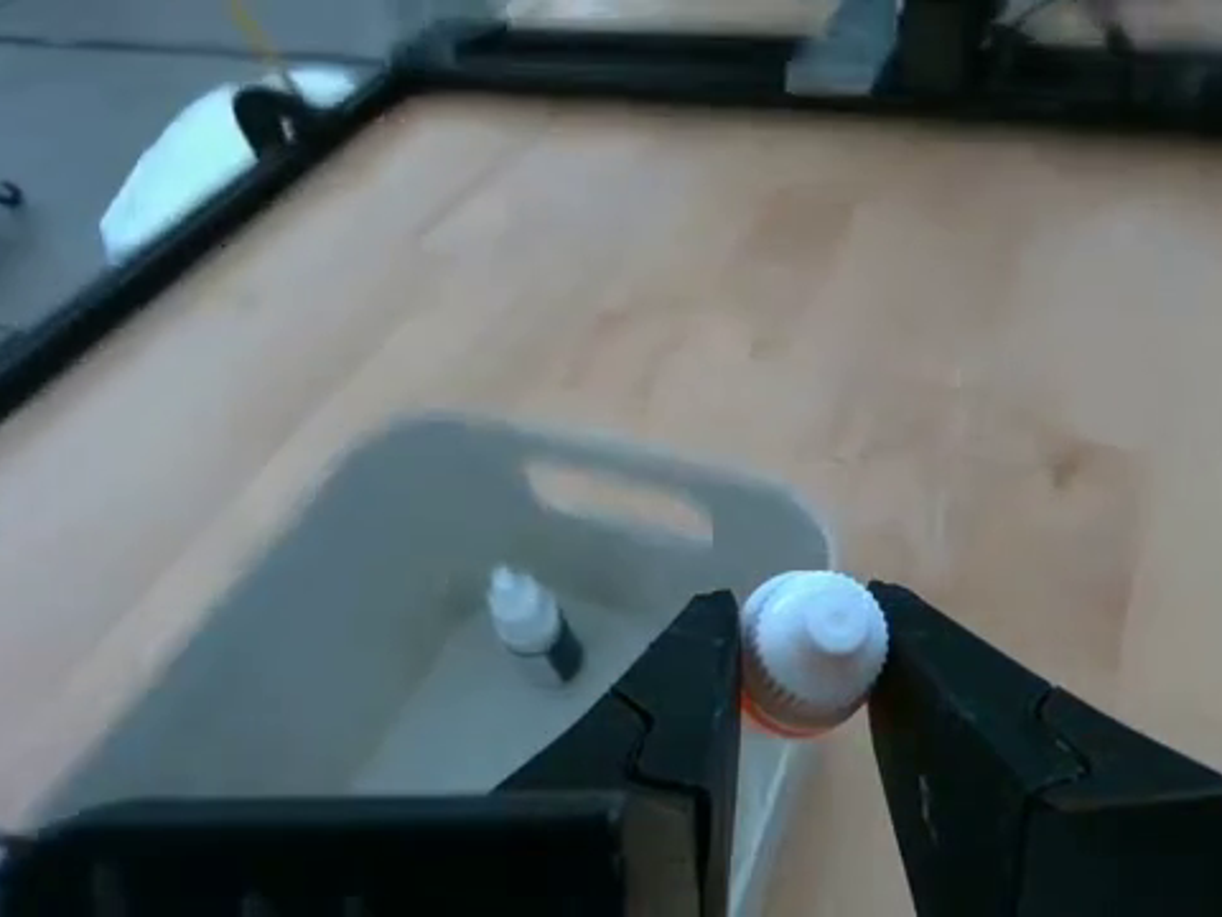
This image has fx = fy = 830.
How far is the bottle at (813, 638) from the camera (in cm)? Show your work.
Physical span: about 1.7 cm
Opposite edges: (813, 571), (813, 734)
Span in pixels = 734 - 571 = 163 px
Distance = focal length * physical span / span in pixels = 830 * 1.7 / 163 = 8.7 cm
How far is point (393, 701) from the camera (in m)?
0.257
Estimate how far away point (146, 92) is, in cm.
304.9
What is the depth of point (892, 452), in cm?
30.2
